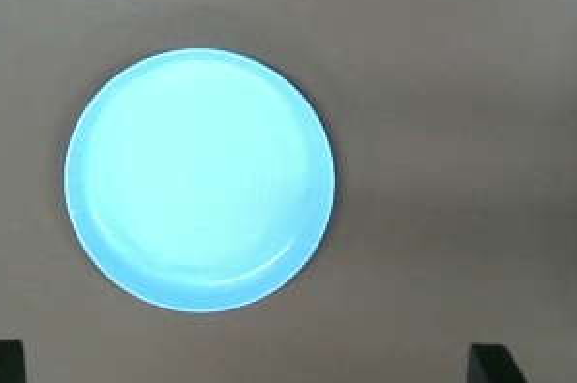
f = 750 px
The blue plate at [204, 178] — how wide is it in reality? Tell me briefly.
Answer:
About 18.7 cm across.
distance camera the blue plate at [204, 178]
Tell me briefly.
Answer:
Approximately 53.5 cm.
